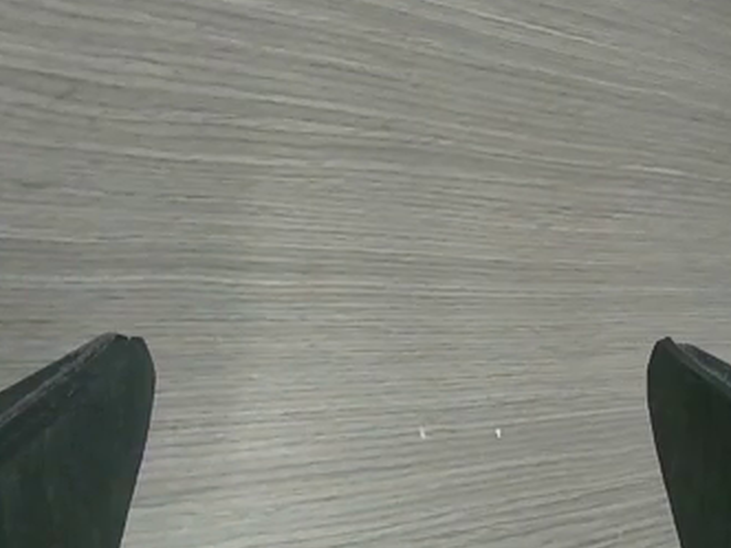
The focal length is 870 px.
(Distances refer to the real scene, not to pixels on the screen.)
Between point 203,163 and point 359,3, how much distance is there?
84mm

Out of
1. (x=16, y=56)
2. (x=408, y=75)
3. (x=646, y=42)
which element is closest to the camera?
(x=16, y=56)

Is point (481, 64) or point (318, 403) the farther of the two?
point (481, 64)

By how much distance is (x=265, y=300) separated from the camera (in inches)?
10.57

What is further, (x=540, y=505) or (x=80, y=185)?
(x=540, y=505)

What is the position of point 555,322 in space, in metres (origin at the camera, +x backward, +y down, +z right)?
(-0.335, 0.019, 0.075)

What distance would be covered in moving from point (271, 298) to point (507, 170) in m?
0.112

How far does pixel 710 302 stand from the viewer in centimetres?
39.1

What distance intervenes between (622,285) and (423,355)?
0.354 ft

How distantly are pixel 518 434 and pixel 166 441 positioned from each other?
135 millimetres

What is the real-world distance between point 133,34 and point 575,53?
0.187 metres

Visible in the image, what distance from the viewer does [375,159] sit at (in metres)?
0.295

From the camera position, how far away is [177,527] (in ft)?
0.814

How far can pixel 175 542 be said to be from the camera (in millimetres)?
247

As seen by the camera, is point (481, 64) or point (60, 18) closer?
point (60, 18)

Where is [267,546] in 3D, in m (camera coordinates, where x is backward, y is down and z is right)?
(-0.262, 0.082, -0.029)

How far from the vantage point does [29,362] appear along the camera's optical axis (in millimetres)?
230

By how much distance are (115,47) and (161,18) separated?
0.018 metres

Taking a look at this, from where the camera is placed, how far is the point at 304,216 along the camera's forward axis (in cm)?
27.8

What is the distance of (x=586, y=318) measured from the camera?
345 millimetres

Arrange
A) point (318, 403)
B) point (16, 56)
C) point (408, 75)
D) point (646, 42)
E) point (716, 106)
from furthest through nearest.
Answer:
point (716, 106) > point (646, 42) > point (408, 75) > point (318, 403) > point (16, 56)

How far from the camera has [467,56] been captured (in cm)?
32.2

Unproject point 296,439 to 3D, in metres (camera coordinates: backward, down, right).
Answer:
(-0.270, 0.051, -0.021)
